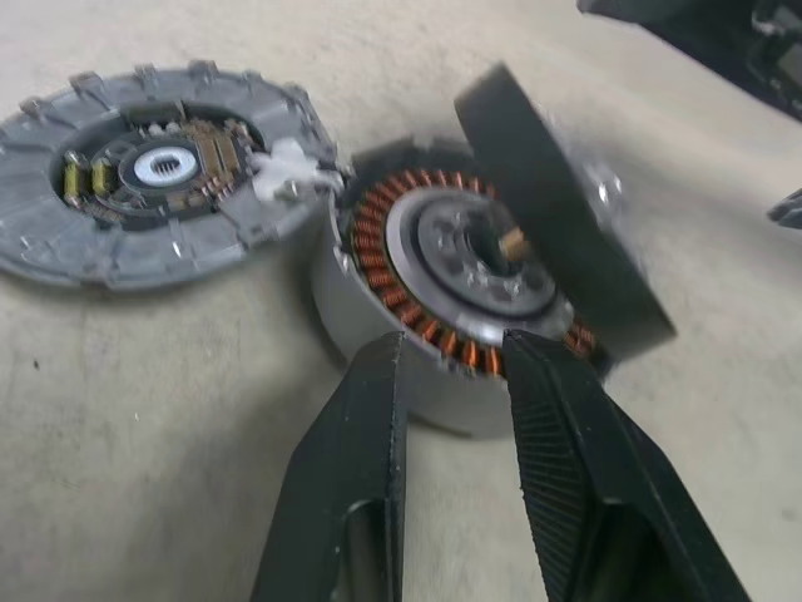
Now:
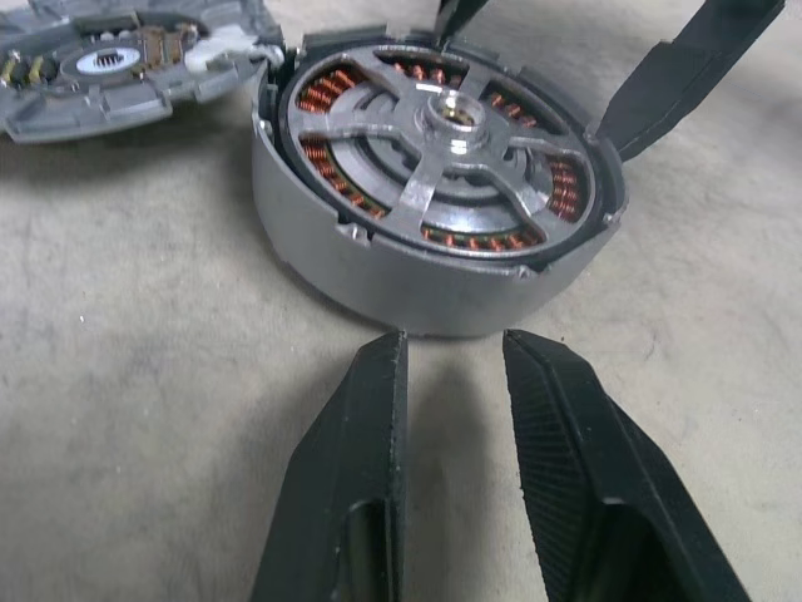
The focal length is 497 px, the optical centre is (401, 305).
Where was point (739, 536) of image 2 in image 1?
out of view
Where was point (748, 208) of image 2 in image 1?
[720, 310]
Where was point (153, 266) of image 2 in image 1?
[201, 361]
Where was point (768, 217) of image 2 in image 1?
[737, 319]
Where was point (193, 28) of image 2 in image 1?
[243, 127]
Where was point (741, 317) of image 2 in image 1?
[716, 419]
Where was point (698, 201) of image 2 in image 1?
[678, 302]
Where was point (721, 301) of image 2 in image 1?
[699, 403]
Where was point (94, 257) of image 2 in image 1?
[145, 351]
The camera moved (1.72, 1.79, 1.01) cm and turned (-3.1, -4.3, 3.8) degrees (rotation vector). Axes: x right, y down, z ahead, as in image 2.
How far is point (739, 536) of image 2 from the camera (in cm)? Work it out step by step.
Same point in image 1: out of view, so can't triangulate
Depth by eye: about 9.9 cm
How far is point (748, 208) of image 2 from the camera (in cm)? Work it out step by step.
Same point in image 1: (720, 310)
Lens distortion: small
Without the rotation = (720, 310) rotated by (3.1, 4.3, -3.8) degrees = (775, 259)
Parallax in y = 259 - 208 = 51 px
Pixels from centre = 259 - 305 = -46 px
Depth = (focal length * move down - pixels from centre * move ahead) / parallax = (497 * 1.79 - (-46) * 1.01) / 51 = (889.63 - (-46.46)) / 51 = 936.09 / 51 = 18.4 cm
